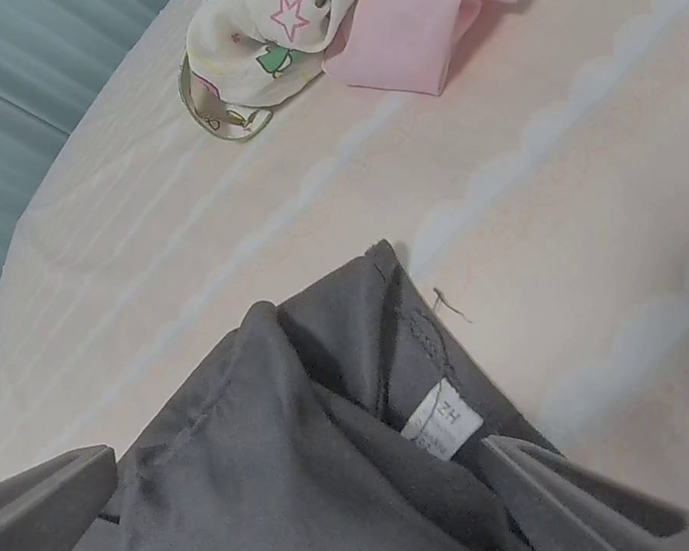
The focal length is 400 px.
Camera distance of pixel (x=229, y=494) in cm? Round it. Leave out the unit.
14
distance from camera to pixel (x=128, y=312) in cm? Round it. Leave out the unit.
29
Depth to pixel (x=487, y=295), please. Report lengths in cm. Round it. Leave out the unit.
14
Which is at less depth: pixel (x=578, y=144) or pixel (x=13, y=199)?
pixel (x=578, y=144)
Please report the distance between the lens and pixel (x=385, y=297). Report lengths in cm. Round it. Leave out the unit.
15
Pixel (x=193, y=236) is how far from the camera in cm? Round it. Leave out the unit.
27
